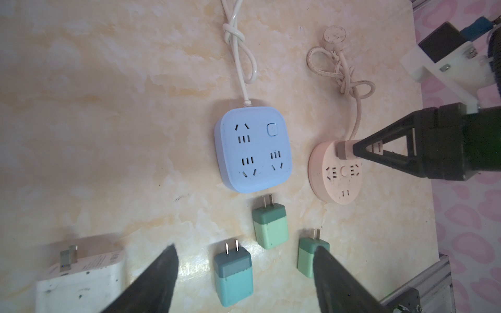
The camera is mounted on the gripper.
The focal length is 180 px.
Q: To put the blue socket block seen at [254, 151] on the opposite side of the white adapter seen at [81, 270] in the camera's view, should it be moved left or right?
A: left
Q: Sweeping a sheet leftward across the whole view, which ends up covered first: the blue socket block seen at [254, 151] or the white adapter seen at [81, 270]?
A: the blue socket block
Q: Suppose the blue socket block seen at [254, 151] and the white adapter seen at [81, 270] traded spots. Would the blue socket block seen at [254, 151] then be farther from the camera than the white adapter seen at [81, 270]?
A: no
